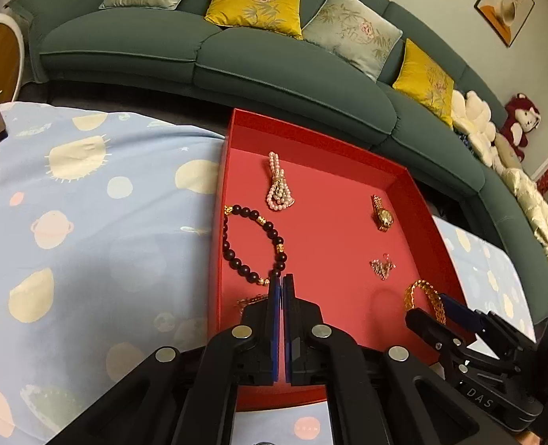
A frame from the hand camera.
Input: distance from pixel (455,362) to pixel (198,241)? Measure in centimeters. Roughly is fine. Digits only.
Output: 20
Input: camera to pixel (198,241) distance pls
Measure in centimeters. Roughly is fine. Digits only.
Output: 18
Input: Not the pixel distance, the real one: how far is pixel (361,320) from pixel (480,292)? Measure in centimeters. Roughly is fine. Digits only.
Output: 29
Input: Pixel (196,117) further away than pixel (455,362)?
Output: Yep.
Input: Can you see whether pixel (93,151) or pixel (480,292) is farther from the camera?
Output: pixel (480,292)
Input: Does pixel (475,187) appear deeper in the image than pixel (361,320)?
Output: Yep.
